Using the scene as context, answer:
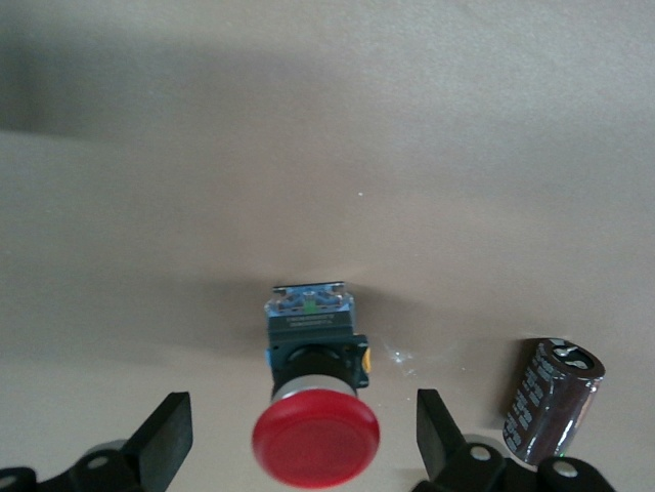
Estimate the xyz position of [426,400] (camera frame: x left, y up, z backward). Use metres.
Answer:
(-0.034, -0.053, -0.139)

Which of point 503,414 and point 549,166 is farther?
point 503,414

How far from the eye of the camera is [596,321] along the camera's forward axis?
0.20 metres

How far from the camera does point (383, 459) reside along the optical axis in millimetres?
230

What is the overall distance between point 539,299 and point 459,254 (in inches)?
2.01

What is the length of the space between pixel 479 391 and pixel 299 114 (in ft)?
0.56

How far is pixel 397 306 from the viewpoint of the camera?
0.617 feet

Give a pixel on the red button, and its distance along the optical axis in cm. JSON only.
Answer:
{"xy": [315, 436], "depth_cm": 11.2}

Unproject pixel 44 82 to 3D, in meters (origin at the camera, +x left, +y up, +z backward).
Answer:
(0.101, 0.059, -0.139)

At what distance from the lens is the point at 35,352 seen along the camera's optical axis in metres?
0.18

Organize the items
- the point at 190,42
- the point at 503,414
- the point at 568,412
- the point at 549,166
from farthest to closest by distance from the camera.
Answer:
the point at 503,414, the point at 568,412, the point at 549,166, the point at 190,42

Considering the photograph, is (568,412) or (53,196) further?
(568,412)

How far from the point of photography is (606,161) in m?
0.17

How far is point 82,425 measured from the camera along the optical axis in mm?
203

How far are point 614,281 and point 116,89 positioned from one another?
23.2 centimetres

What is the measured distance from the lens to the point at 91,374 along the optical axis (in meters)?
0.19

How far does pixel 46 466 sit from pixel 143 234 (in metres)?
0.15

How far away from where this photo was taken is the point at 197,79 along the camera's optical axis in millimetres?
142
